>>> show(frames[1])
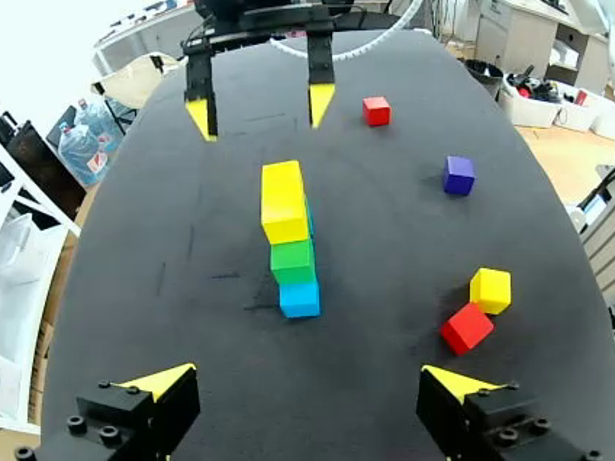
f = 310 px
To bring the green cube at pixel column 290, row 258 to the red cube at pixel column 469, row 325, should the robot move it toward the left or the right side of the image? right
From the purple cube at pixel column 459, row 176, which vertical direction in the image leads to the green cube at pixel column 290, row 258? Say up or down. down
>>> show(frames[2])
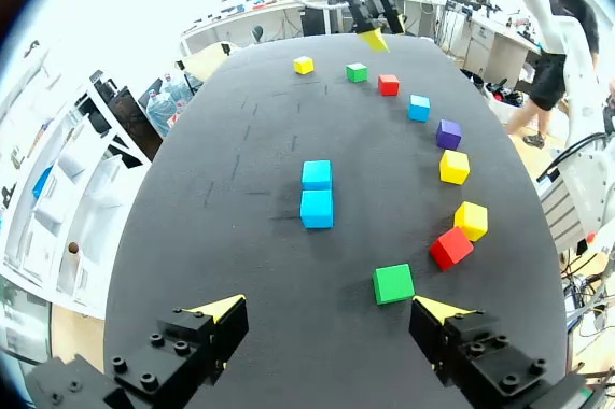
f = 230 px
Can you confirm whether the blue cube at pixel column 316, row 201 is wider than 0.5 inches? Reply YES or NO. YES
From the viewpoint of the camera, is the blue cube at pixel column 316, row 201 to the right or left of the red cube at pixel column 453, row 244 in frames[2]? left
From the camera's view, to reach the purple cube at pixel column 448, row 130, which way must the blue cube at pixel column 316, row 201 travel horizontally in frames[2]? right
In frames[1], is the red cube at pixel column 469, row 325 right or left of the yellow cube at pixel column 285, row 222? right
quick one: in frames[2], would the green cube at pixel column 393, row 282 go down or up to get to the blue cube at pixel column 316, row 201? up
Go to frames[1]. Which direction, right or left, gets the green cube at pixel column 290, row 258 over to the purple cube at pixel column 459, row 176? right
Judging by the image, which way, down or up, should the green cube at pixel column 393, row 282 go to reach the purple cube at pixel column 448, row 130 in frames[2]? up
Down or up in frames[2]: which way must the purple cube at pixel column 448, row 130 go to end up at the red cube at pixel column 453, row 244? down
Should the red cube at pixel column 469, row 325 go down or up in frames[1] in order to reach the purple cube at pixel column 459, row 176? up
